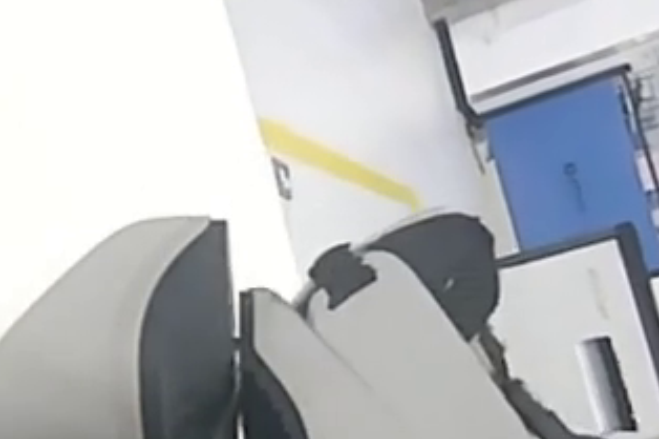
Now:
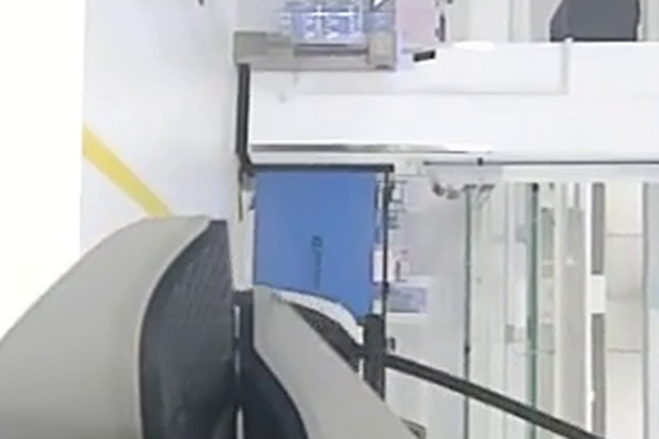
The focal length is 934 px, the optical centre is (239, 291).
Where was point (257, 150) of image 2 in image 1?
[478, 99]
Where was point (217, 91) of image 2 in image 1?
[419, 56]
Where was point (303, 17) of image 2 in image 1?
out of view
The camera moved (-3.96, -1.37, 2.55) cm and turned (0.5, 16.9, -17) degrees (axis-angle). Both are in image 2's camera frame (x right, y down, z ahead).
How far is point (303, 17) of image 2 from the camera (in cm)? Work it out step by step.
In image 1: out of view, so can't triangulate
Depth ≈ 438.8 cm
